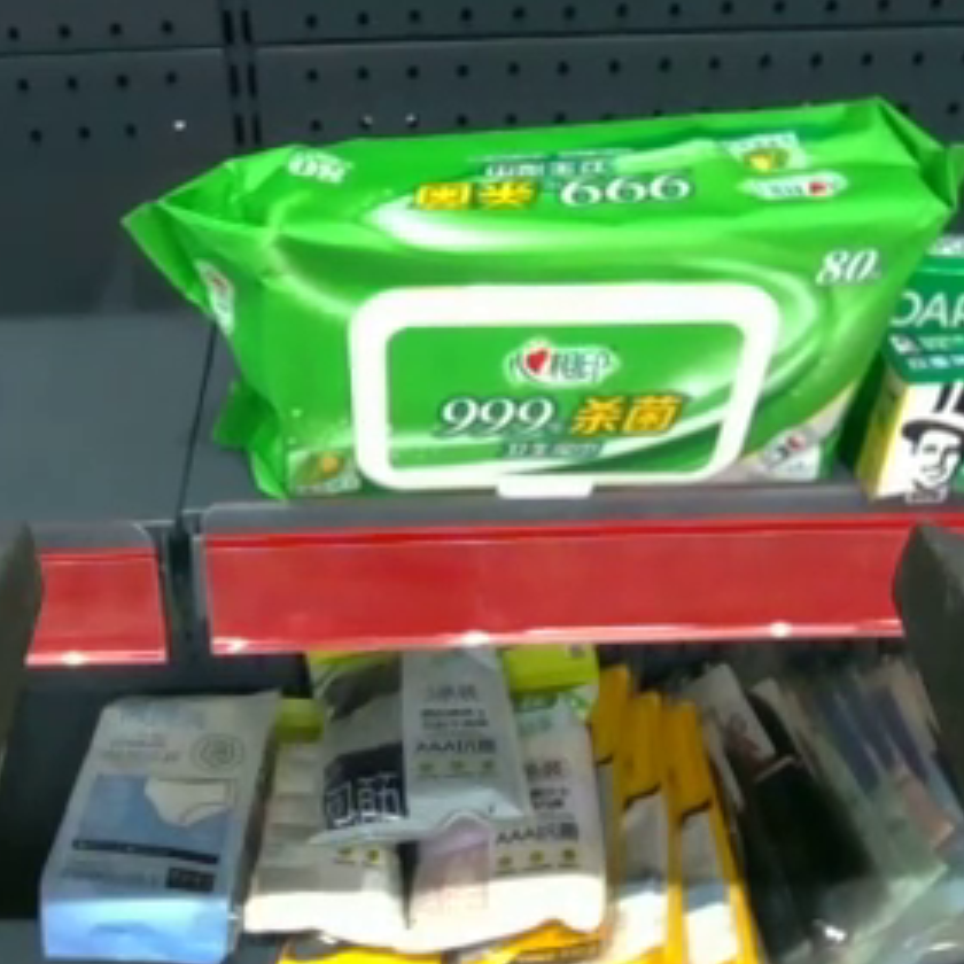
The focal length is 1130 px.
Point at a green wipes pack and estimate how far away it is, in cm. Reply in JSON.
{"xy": [542, 311], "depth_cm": 31.5}
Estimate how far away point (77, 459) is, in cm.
40.8
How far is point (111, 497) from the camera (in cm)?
39.2
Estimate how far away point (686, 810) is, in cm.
78.4
